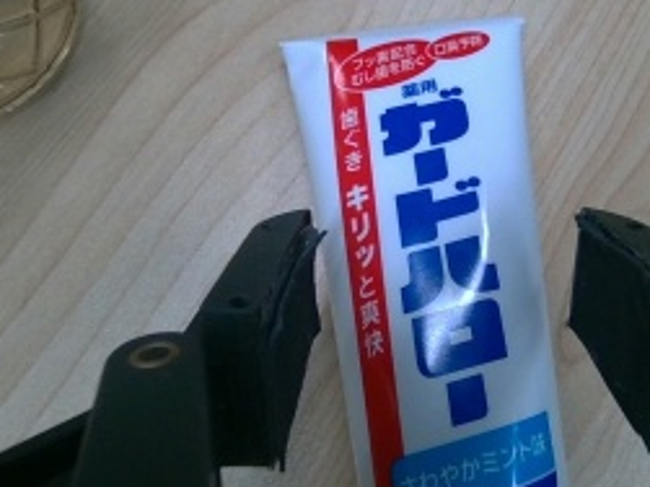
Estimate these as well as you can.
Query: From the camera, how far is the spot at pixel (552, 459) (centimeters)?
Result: Close to 11.0 centimeters.
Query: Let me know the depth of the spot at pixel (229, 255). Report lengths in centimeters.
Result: It's 14.3 centimeters away.
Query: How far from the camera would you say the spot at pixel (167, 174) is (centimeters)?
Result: About 14.7 centimeters.
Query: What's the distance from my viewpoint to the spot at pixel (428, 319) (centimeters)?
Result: The depth is 11.3 centimeters.
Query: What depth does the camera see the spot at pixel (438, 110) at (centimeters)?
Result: Roughly 12.3 centimeters from the viewpoint.
